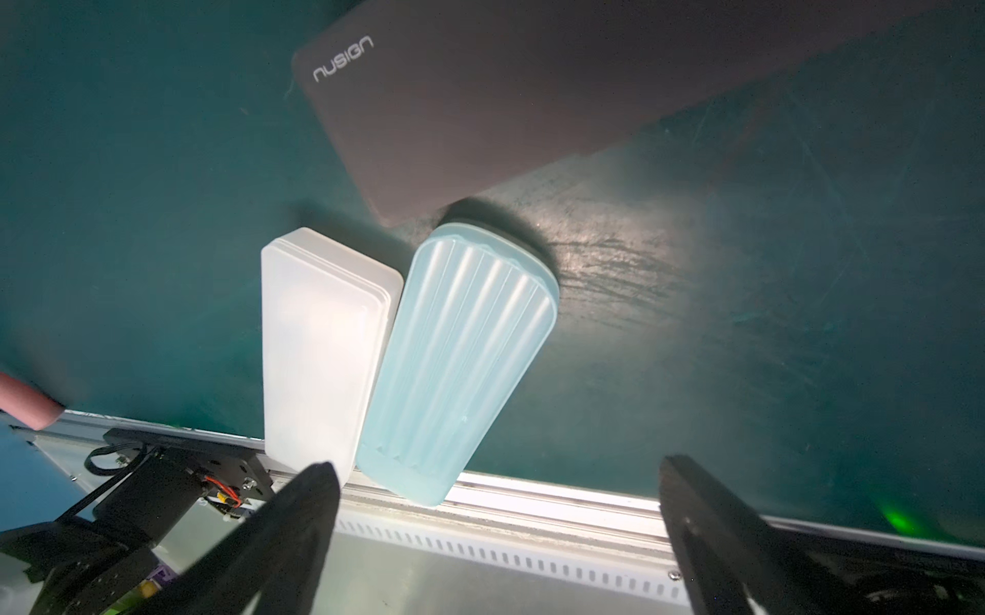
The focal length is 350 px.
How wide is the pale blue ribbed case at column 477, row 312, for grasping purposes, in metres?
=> 0.072 metres
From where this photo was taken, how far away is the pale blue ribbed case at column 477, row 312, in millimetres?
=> 171 millimetres
